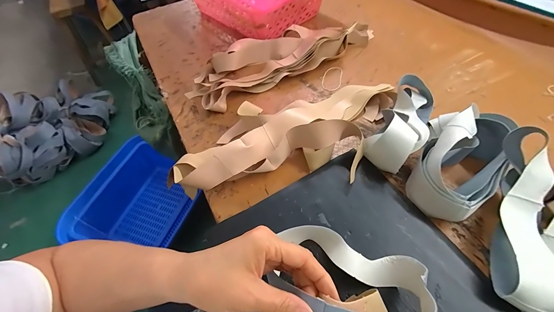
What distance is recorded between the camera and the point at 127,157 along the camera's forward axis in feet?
3.858

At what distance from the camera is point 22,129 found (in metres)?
1.201

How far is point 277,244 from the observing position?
218 millimetres

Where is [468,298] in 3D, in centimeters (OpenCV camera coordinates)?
(25.2, 18.7, 31.9)

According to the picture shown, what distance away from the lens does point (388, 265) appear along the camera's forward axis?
1.110ft

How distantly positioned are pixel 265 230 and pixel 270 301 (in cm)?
5.7

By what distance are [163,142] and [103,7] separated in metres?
0.873

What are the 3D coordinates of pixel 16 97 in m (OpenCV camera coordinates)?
(-1.303, -0.293, 1.216)

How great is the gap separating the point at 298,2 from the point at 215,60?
0.280 m

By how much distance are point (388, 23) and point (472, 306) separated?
71.9cm

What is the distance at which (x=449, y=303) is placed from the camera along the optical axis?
317 mm

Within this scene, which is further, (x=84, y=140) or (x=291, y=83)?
(x=84, y=140)

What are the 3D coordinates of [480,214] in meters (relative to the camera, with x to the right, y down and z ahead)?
(0.332, 0.095, 0.397)

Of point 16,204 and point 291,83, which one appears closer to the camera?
point 291,83

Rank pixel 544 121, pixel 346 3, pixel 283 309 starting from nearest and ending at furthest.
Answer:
pixel 283 309, pixel 544 121, pixel 346 3

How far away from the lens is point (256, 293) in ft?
0.663

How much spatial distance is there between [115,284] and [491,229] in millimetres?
518

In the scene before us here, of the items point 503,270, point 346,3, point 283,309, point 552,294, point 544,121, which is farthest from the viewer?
point 346,3

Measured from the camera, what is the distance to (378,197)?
16.12 inches

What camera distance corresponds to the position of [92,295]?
256 mm

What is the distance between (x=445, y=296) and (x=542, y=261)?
0.414 ft

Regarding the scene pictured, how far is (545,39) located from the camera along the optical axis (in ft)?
2.048

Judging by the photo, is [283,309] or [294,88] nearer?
[283,309]
